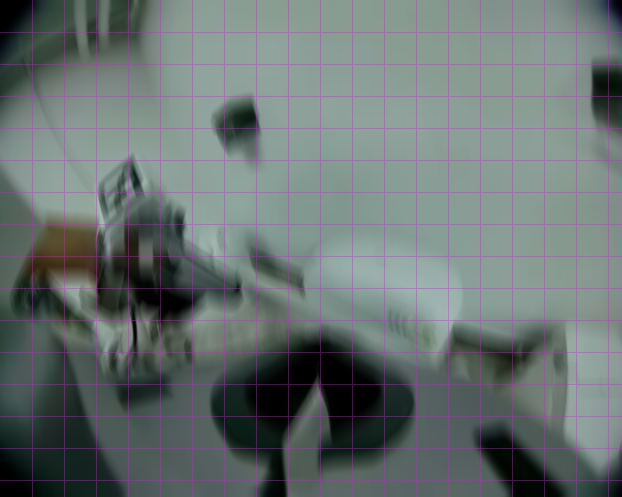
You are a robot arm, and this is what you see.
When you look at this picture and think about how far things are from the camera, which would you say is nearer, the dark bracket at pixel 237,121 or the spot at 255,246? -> dark bracket at pixel 237,121
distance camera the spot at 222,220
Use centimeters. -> 139.2
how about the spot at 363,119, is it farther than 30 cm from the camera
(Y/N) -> Y
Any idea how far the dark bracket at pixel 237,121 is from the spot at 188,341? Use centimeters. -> 147.5
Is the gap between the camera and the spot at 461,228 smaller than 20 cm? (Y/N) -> N
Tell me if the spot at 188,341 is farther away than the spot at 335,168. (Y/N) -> Y
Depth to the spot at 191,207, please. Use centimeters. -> 132.2
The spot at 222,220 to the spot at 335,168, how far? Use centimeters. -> 124.1
